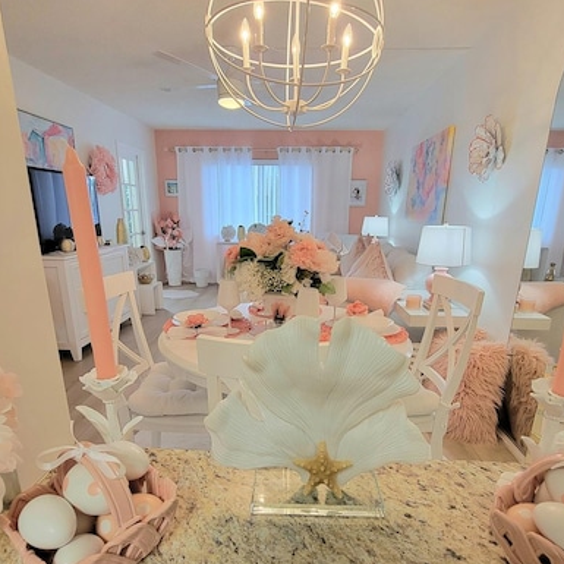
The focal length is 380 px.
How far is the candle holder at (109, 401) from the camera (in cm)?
46.6
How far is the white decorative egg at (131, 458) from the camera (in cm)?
46.2
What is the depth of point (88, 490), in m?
0.423
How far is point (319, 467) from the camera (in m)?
0.455
